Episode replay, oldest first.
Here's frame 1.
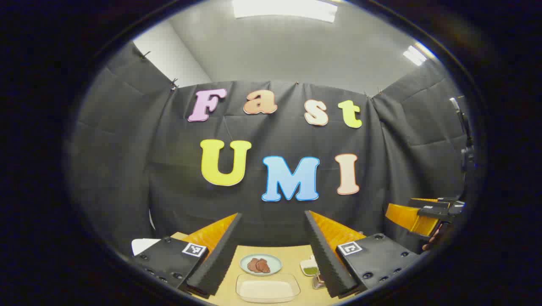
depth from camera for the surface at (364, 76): 172.5 centimetres
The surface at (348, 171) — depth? 83.9 centimetres
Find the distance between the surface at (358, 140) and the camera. 89.7 centimetres
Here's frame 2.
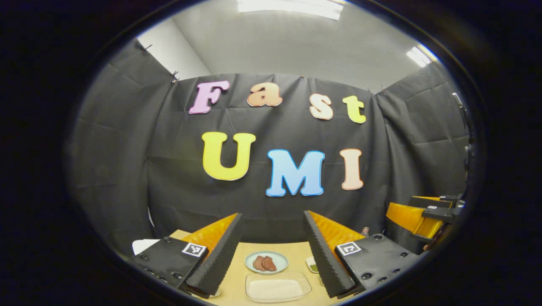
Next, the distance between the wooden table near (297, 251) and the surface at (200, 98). 142.4 centimetres
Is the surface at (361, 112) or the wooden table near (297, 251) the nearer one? the wooden table near (297, 251)
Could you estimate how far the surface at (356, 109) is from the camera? 91.3 centimetres
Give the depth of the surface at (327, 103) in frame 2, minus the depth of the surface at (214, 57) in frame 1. -82.2 centimetres
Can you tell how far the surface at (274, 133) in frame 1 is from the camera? 91.5 centimetres
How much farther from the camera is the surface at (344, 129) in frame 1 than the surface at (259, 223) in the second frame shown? 13.7 centimetres
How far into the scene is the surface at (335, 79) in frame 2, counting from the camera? 207.2 centimetres
